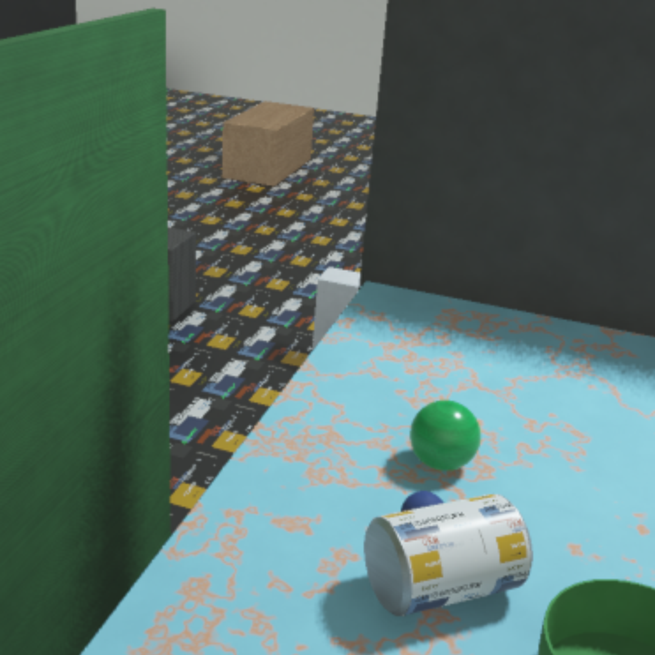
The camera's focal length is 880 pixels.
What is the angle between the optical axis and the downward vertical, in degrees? Around 64°.
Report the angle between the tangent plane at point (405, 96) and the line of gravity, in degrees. Around 0°.
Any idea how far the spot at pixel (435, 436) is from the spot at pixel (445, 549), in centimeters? Around 17.6cm.
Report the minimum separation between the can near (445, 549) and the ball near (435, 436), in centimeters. Around 8.5cm.
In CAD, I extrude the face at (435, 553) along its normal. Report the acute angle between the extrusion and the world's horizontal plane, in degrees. Around 48°.
